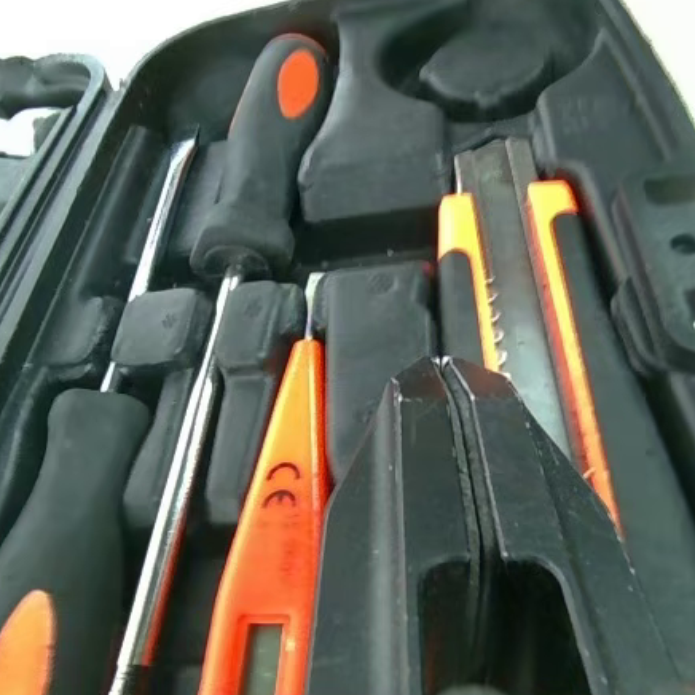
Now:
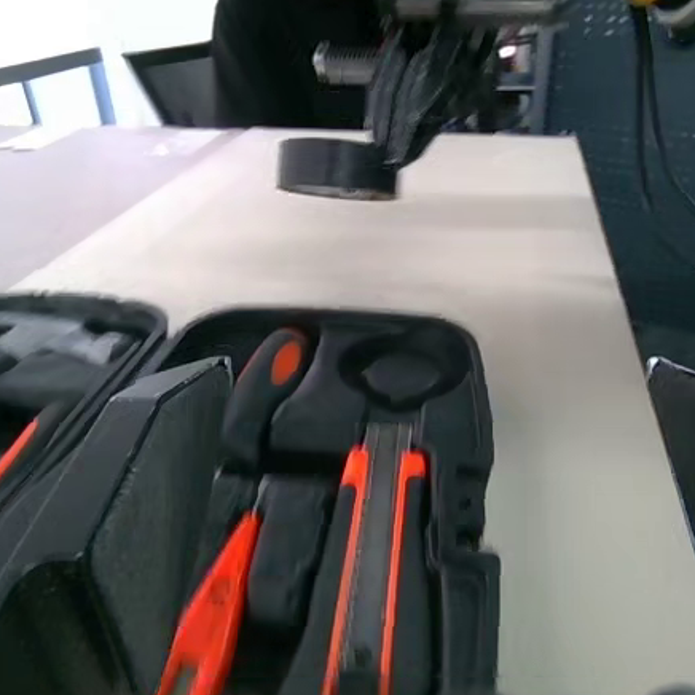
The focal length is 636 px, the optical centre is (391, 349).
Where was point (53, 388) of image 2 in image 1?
out of view
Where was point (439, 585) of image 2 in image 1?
[680, 403]
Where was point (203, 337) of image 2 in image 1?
[163, 80]
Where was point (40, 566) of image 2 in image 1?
on the gripper
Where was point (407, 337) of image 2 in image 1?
[476, 4]
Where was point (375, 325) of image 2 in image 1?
out of view
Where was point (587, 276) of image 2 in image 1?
out of view
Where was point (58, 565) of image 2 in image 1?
on the gripper
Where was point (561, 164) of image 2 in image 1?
out of view
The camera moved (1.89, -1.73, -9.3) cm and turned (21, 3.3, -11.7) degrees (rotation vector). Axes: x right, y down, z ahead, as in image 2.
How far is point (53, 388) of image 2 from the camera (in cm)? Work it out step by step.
In image 1: out of view, so can't triangulate
Depth by eye ≈ 26.9 cm
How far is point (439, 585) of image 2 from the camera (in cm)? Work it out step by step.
In image 1: (680, 403)
Lens distortion: small
Corrected for the turn = (680, 403) rotated by (-21, -3.3, 11.7) degrees = (626, 714)
Disparity in x = 626 - 439 = 187 px
Pixels from centre = 626 - 391 = 235 px
Depth = (focal length × move right - pixels from centre × move ahead) / disparity = (636 × 1.89 - 235 × (-9.3)) / 187 = (1202.04 - (-2185.5)) / 187 = 3387.54 / 187 = 18.1 cm
